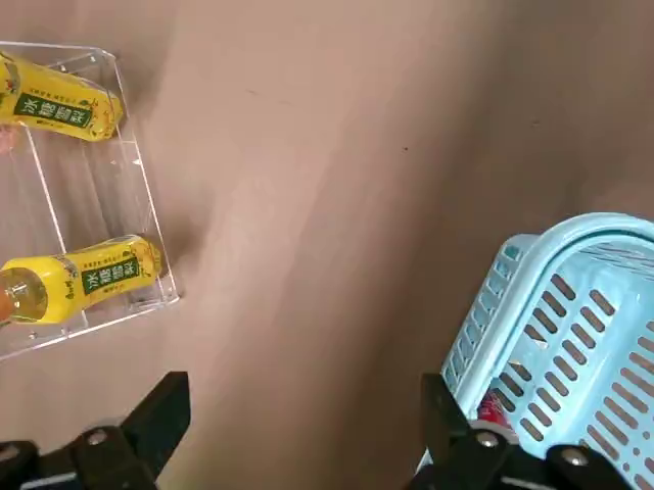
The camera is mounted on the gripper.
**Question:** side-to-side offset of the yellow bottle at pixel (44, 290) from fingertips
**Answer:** Best guess: 234 millimeters to the left.

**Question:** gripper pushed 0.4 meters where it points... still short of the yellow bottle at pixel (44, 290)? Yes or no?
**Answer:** no

